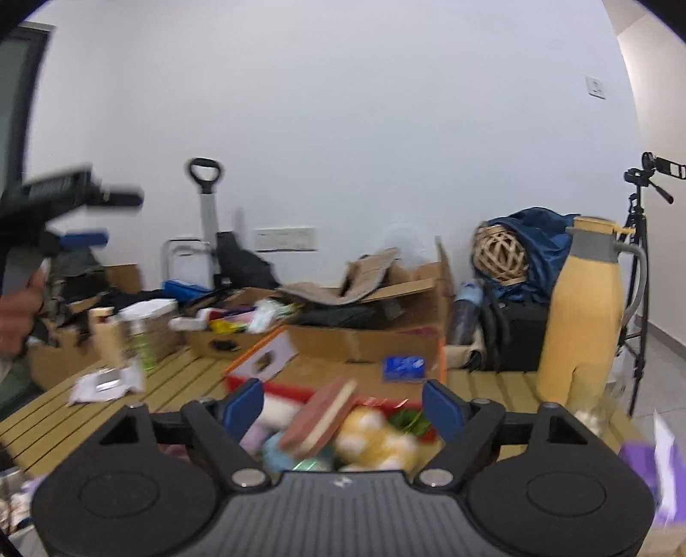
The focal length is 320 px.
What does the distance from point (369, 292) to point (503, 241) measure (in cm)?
47.3

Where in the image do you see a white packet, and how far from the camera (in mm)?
(107, 384), 529 mm

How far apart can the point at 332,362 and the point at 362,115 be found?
88.1cm

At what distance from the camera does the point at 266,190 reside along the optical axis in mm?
1153

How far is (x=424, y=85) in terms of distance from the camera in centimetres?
91.1

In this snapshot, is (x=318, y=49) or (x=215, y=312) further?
(x=318, y=49)

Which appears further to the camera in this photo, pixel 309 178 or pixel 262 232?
pixel 262 232

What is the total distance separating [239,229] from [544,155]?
1.213m

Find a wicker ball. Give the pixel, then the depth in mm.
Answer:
[500, 253], 883 mm

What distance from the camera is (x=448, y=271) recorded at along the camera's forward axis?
2.719 ft

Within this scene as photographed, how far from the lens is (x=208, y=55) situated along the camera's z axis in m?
1.009

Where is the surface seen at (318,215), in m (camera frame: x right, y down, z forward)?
(-0.095, -0.348, 1.140)

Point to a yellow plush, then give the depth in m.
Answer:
(377, 441), 0.320 m

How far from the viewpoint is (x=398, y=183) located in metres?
1.042

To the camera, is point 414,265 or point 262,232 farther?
point 262,232

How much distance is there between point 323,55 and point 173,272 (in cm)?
116.4

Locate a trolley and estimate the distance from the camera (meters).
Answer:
(210, 232), 0.993 meters

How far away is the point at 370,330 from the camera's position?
676 millimetres

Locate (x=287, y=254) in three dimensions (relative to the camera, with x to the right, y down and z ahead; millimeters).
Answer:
(-219, -215, 1211)

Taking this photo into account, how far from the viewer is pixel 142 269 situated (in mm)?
1384

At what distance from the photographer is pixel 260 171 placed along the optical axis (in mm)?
1134

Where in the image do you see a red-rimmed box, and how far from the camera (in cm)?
(279,389), 43.5 cm

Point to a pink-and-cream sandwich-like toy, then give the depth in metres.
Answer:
(322, 420), 0.312 metres
